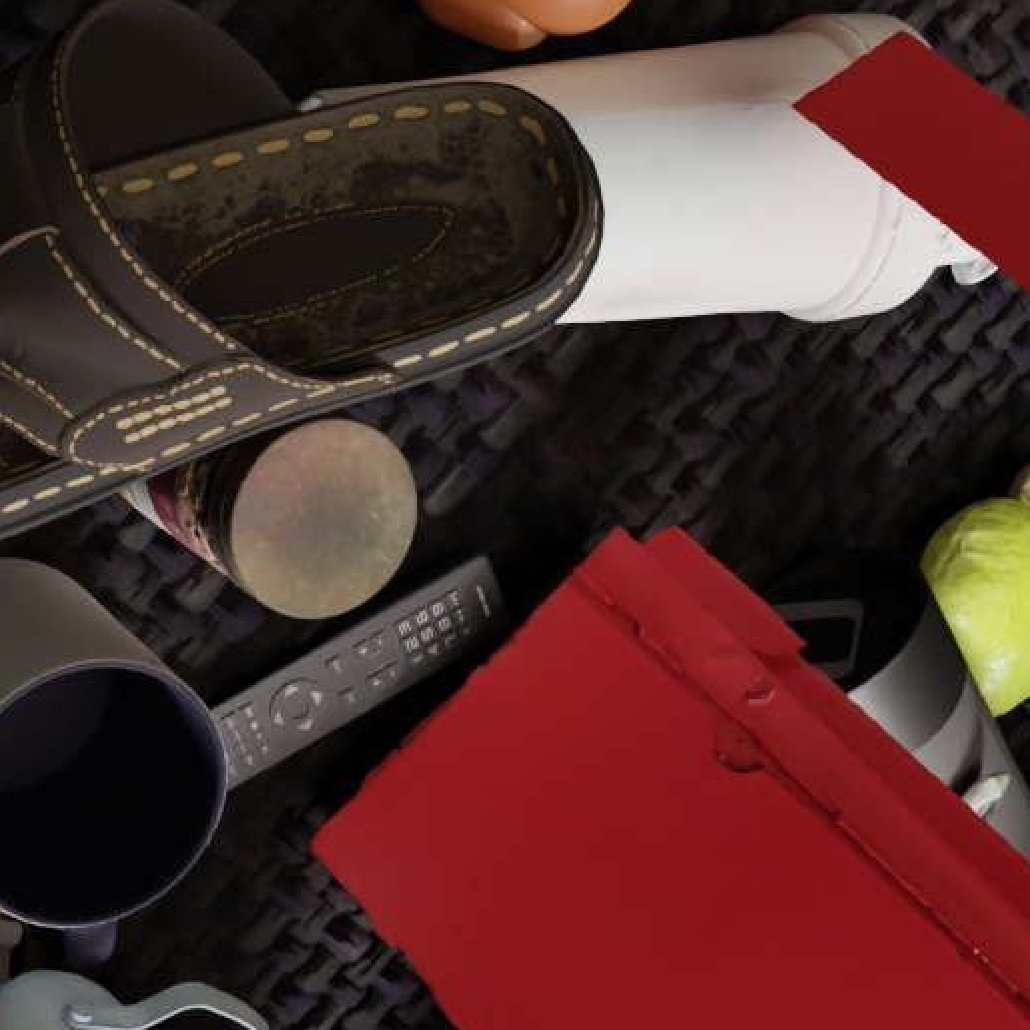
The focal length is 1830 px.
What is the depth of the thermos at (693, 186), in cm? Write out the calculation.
Opposite edges: (454, 78), (994, 272)
Physical size across the view ≈ 17.6 cm
Apparent size = √((994 − 454)² + (272 − 78)²) = 574 px
Distance from the camera = focal length × physical size ÷ apparent size = 1830 × 17.6 ÷ 574 = 56.1 cm
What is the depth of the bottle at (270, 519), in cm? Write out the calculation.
Opposite edges: (124, 497), (418, 497)
Physical size across the view ≈ 8.5 cm
Apparent size = 418 − 124 = 294 px
Distance from the camera = focal length × physical size ÷ apparent size = 1830 × 8.5 ÷ 294 = 52.9 cm
